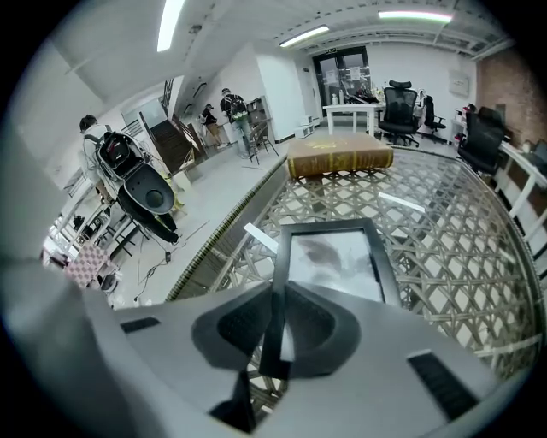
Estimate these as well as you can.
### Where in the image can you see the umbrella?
Umbrella not visible.

### Camera distance of the brown book? Measure in mm. A rough figure will do. Say it as you would aloud.
Two hundred nineteen millimetres.

